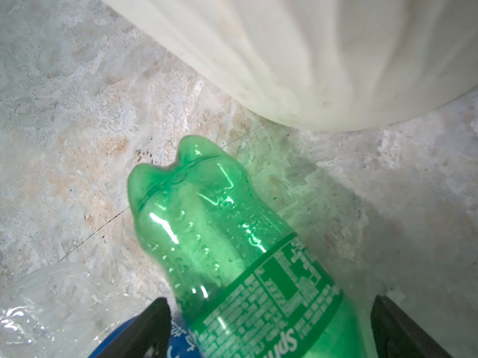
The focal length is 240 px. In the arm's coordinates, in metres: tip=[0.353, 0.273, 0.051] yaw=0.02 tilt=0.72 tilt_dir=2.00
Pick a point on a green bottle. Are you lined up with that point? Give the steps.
Green bottle: pixel (270, 316)
Going straight down, the gripper lands at: (266, 311)
Error right in the picture ≈ 0.006 m
Error up in the picture ≈ 0.004 m
Picture right, in the arm's axes = (cos(yaw), sin(yaw)) = (cos(0.02), sin(0.02)) = (1.000, 0.020)
Picture up, in the arm's axes = (-sin(yaw), cos(yaw)) = (-0.020, 1.000)
Move = error right · picture right + error up · picture up = 0.006 · (1.000, 0.020) + 0.004 · (-0.020, 1.000) = (0.006, 0.004) m
New position = tip + move = (0.353, 0.273) + (0.006, 0.004) = (0.359, 0.277) m
Distance to move = √(0.006² + 0.004²) = 0.007 m
Lined up (within 0.02 m)? 0.007 < 0.02, so yes
